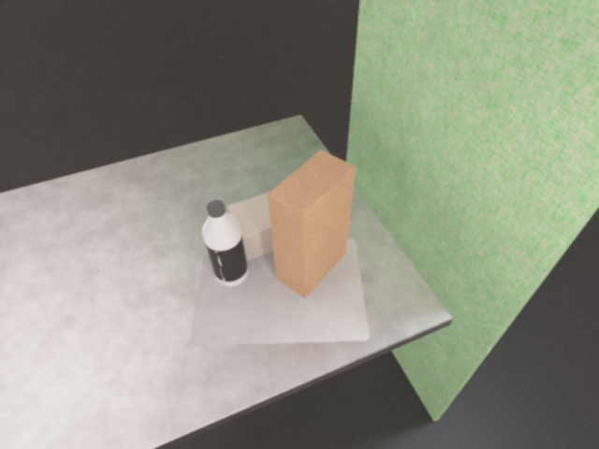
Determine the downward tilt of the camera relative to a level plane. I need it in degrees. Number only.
49
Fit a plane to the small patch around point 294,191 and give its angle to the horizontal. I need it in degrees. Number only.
0
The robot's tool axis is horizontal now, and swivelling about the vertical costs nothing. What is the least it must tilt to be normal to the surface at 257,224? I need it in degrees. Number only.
90
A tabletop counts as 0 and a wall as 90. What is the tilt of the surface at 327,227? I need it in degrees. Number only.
90
